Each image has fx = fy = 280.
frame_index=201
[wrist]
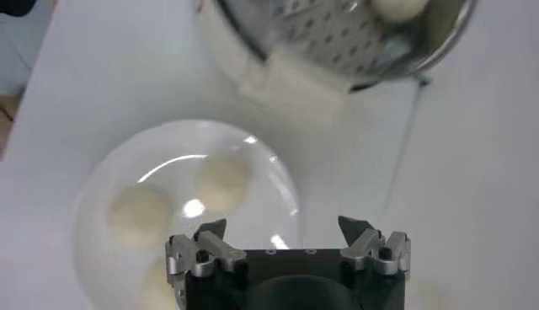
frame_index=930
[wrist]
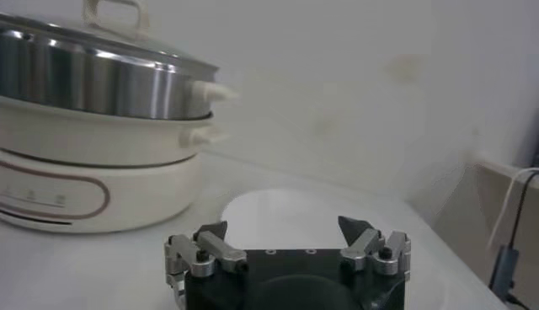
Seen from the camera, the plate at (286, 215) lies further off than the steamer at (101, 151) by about 0.19 metres.
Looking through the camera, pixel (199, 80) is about 0.36 metres away.
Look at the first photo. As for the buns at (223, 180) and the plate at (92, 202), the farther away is the buns.
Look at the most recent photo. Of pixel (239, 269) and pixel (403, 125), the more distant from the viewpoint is pixel (403, 125).
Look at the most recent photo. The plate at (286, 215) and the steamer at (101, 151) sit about 0.30 metres from each other.
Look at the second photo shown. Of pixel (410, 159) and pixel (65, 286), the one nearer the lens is pixel (65, 286).
